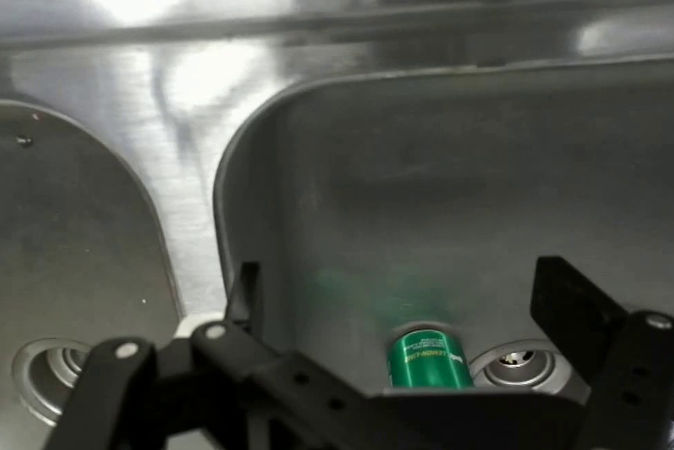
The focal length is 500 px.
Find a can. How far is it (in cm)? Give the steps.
Position in the image: (425, 352)
Opposite edges: (387, 354), (464, 356)
Span in the image = sqrt((464 - 387)^2 + (356 - 354)^2) = 77 px
True span: about 5.4 cm
Distance = focal length * true span / span in the image = 500 * 5.4 / 77 = 35.1 cm
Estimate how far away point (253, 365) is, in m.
0.10
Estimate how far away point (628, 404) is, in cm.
8.2
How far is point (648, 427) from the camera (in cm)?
7.5
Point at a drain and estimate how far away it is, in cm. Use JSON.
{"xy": [48, 362], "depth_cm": 46.0}
